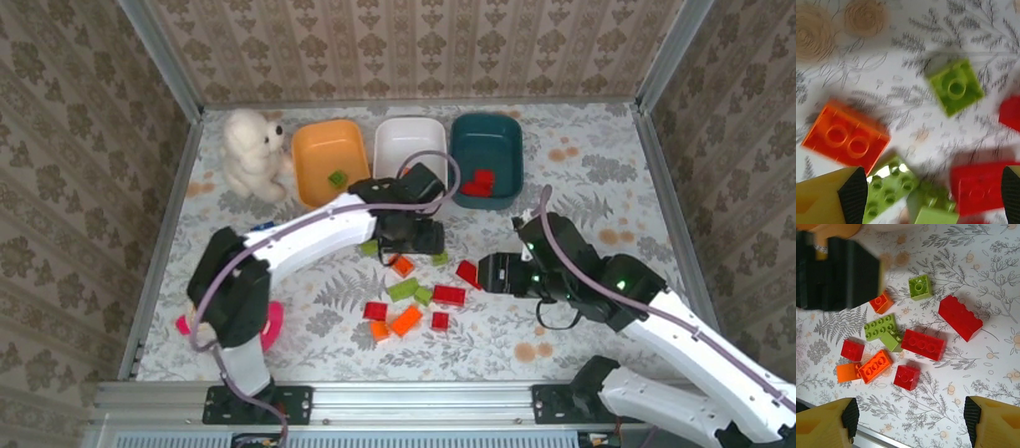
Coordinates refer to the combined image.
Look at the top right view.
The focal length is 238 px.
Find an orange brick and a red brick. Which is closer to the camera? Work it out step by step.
Orange brick: pixel (845, 137), depth ~ 15.4 cm
Red brick: pixel (979, 186), depth ~ 18.2 cm
Comparison: 15.4 < 18.2
Closer to the camera: orange brick
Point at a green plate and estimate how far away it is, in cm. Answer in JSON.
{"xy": [888, 184], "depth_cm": 17.8}
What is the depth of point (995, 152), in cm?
20.6
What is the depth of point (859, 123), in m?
0.152
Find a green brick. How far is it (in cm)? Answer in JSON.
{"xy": [931, 213], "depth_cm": 16.6}
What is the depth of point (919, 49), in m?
0.176
